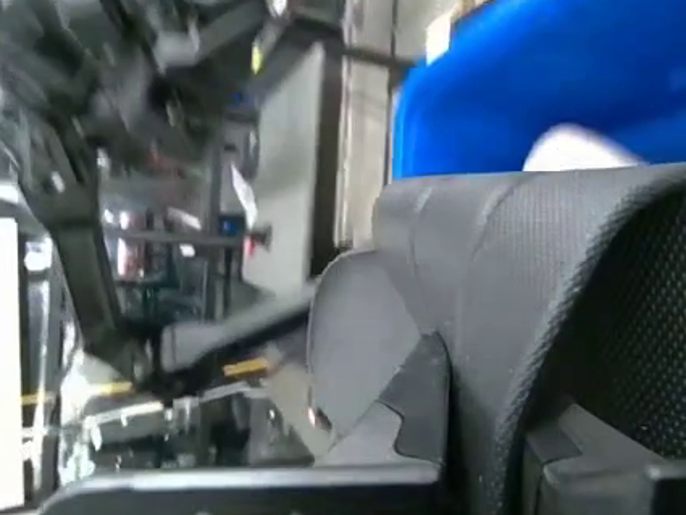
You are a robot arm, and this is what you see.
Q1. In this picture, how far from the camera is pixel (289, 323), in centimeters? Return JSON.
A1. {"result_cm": 61.2}

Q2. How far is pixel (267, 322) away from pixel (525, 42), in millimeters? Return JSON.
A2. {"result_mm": 404}

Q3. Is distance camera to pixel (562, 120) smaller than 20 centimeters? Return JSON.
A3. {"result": false}

